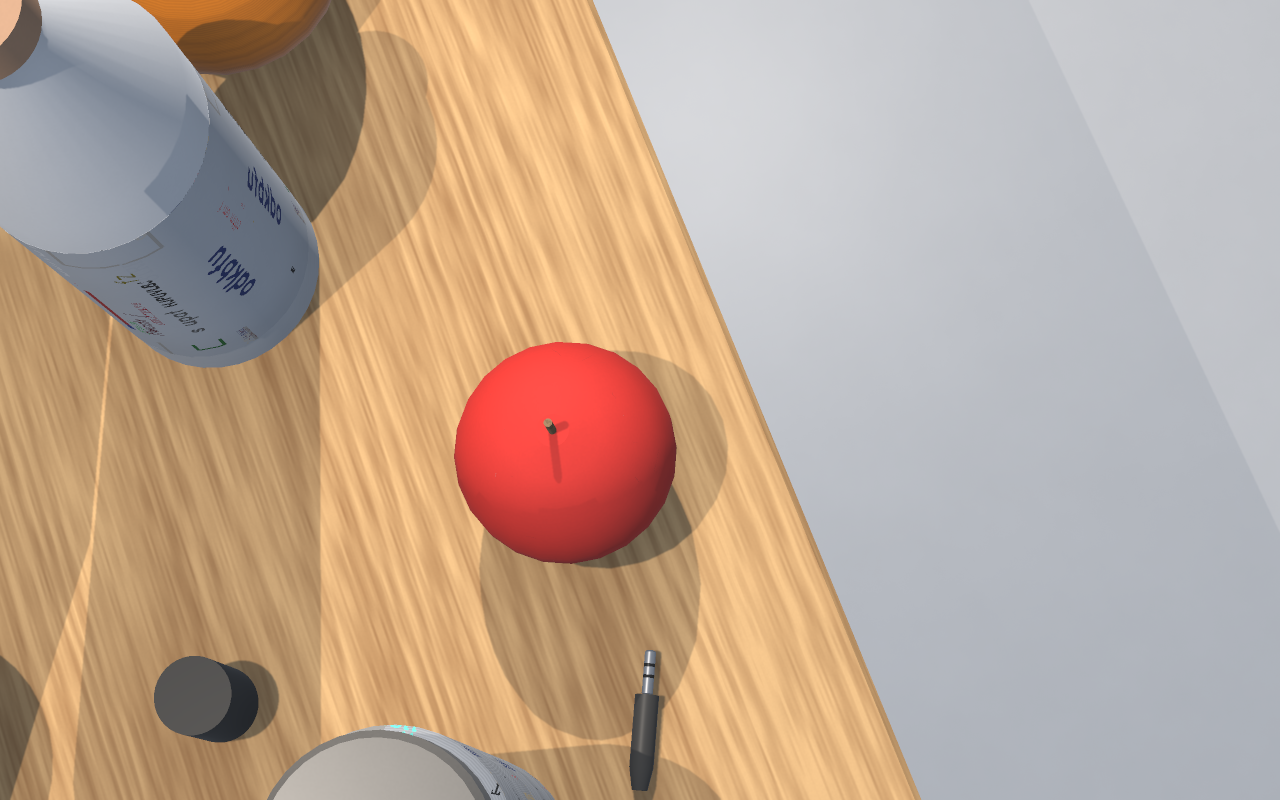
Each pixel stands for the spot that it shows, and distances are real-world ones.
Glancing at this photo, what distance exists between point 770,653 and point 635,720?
0.047 metres

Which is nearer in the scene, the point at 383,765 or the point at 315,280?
the point at 383,765

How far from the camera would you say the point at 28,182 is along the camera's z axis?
53.3 cm

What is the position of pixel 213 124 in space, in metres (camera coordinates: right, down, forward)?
(-0.118, -0.076, 0.576)

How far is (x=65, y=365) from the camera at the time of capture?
695 millimetres

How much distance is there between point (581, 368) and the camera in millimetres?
619

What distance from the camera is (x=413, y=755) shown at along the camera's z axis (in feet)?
1.673

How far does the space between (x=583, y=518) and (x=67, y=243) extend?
0.167 m

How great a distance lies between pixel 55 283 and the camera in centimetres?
70.2

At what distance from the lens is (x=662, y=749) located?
2.126 feet

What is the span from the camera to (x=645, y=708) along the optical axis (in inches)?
25.35

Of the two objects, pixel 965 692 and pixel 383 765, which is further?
pixel 965 692

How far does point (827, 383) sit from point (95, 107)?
1.049 m

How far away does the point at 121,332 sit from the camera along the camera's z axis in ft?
2.283

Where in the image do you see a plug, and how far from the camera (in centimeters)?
(644, 728), 64.2 centimeters

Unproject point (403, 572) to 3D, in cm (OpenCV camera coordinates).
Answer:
(-7.6, 5.6, 66.8)

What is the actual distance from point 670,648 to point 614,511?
0.206ft
